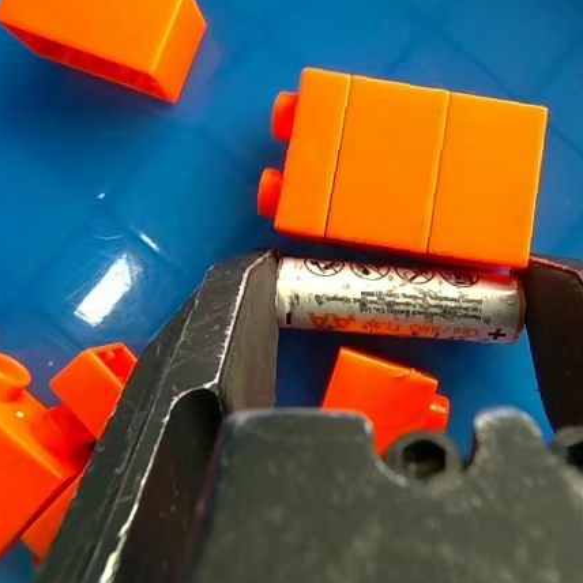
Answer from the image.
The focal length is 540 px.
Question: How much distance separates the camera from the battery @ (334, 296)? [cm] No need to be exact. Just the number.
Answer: 10

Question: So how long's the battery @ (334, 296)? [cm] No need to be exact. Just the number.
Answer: 5

